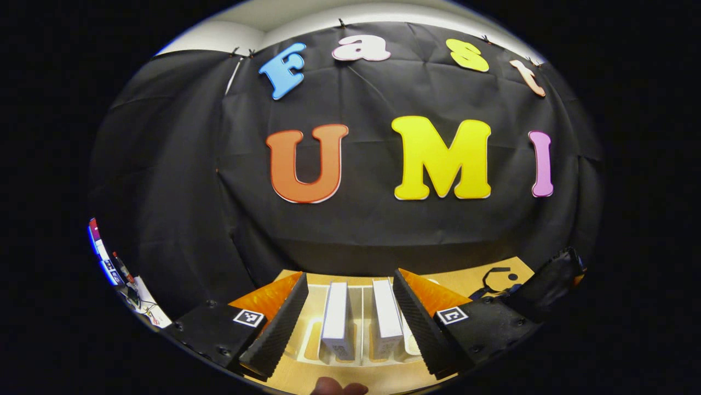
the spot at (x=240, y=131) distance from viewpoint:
21.7 inches
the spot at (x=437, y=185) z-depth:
18.3 inches
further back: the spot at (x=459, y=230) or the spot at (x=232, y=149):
The spot at (x=232, y=149)
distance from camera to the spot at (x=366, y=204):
20.9 inches
